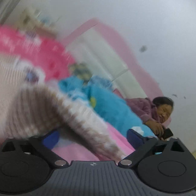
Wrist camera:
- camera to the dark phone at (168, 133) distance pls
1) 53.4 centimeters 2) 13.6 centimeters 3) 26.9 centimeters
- 1)
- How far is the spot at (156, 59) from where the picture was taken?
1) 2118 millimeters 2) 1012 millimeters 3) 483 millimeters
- 2)
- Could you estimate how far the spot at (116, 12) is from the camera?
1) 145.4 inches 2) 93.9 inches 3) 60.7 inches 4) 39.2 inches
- 4)
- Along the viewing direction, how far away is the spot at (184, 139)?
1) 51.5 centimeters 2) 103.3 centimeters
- 2)
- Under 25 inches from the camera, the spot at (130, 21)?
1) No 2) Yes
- 1)
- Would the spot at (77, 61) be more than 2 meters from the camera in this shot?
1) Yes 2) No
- 2)
